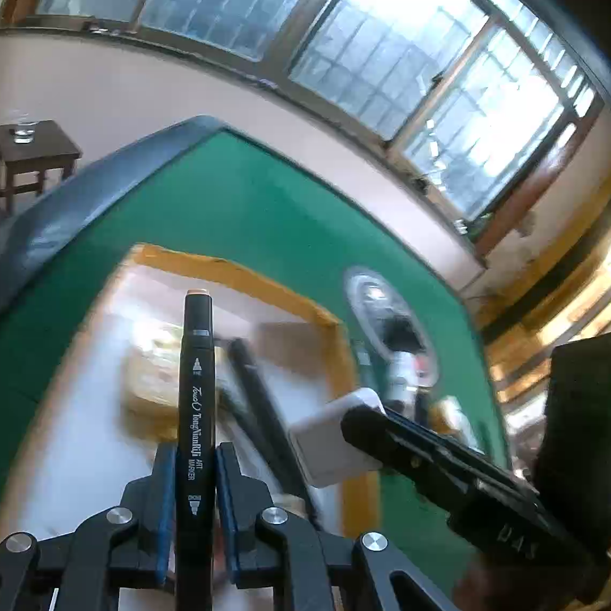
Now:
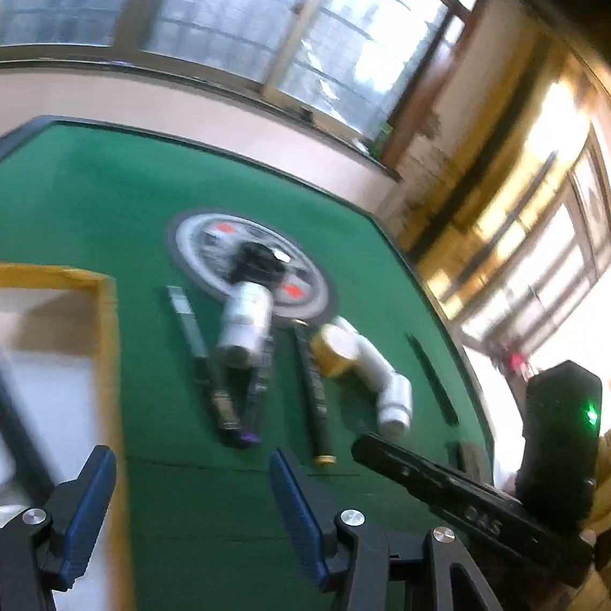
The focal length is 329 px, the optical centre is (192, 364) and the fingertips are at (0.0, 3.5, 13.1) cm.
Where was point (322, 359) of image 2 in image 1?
[438, 425]
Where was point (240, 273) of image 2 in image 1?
[393, 339]
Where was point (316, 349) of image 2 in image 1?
[434, 416]
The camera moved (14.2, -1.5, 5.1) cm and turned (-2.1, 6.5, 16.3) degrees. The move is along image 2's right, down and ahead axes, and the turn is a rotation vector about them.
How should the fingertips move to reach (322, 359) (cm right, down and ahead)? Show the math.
Same point in image 1: (438, 425)
Lens distortion: too large to triangulate
Depth by eye ~ 28.6 cm
Right of the camera ~ 12.0 cm
Down from the camera ~ -0.5 cm
Offset = (right, down, depth) - fingertips = (12.0, -0.5, 28.6) - (0.0, 3.5, 13.1) = (12.0, -4.0, 15.5) cm
Would closing now pinch that exact spot? no
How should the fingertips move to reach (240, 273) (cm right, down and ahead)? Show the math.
Same point in image 1: (393, 339)
Lens distortion: too large to triangulate
Depth by eye ~ 32.3 cm
Right of the camera ~ 4.9 cm
Down from the camera ~ -9.3 cm
Offset = (right, down, depth) - fingertips = (4.9, -9.3, 32.3) - (0.0, 3.5, 13.1) = (4.9, -12.8, 19.2) cm
Would closing now pinch that exact spot? no
